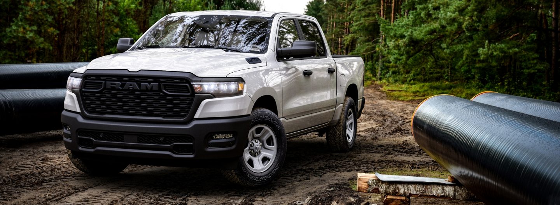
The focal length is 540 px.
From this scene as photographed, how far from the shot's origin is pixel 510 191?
352 cm

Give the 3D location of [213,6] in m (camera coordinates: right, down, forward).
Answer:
(-6.11, -8.87, 49.50)

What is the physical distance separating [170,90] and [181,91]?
0.11 meters

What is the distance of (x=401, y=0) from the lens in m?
36.4

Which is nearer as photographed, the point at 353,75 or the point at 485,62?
the point at 353,75

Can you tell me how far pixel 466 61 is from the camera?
1855 cm

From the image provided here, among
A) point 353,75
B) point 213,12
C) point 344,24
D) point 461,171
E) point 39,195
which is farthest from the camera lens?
point 344,24

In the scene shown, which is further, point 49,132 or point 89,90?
point 49,132

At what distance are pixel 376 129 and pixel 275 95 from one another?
618 centimetres

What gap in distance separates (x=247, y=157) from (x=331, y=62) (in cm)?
271

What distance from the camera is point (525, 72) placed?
1731cm

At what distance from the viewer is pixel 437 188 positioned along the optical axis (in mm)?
4820

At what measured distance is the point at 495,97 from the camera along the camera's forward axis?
22.3 feet

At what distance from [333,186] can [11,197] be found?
10.8 feet

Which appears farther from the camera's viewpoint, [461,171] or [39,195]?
[39,195]

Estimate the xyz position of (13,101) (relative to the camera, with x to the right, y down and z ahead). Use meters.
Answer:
(-4.27, -0.02, 8.60)

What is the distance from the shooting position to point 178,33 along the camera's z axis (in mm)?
6836

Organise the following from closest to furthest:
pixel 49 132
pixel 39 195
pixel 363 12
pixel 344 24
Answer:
pixel 39 195 < pixel 49 132 < pixel 363 12 < pixel 344 24

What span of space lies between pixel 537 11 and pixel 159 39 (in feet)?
51.7

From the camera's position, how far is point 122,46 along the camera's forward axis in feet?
22.6

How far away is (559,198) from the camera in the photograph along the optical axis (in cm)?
290

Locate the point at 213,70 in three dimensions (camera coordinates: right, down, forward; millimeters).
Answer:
(-659, -317, 5309)

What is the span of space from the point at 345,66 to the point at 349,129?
110 centimetres
